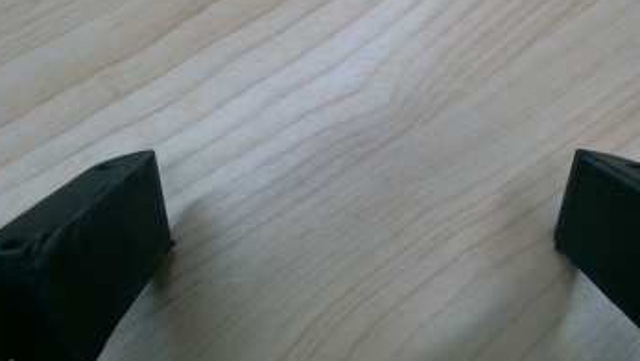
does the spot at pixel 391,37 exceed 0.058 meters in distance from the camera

Yes.

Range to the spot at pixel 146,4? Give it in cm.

12.5

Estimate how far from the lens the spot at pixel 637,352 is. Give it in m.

0.088

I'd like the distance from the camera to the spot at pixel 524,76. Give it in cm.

11.4

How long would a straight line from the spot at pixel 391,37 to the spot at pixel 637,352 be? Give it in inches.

4.0

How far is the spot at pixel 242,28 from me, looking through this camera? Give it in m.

0.122

